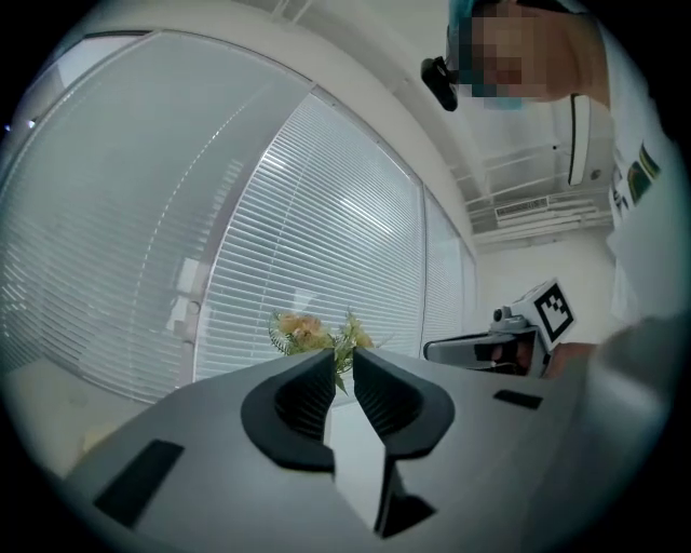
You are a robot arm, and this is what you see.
How much distance separates the camera from the spot at 398,223 (m)? Reply in plain English.
0.910 meters or so.
How much larger is the depth of the spot at 484,262 than that of the spot at 216,342 (m)? Reply in plain English.
That's about 2.184 meters.
Tell me how far into the scene the spot at 367,309 sits, measured from the camera. Give it in m. Reply in plain English.
Maybe 0.683 meters.
From this vantage point, how far off is the spot at 218,241 (m)? Reply in plain English.
It's about 0.373 meters away.
Is the spot at 456,205 more distant from the camera than 4.3 meters?
no
What is the depth value of the spot at 232,188 (m)? Reply in plain English.
Looks like 0.399 meters.
I'd like to know the distance between the spot at 232,188 and the spot at 367,309. Give it in m. Reply in plain English.
Straight line: 0.661 meters.
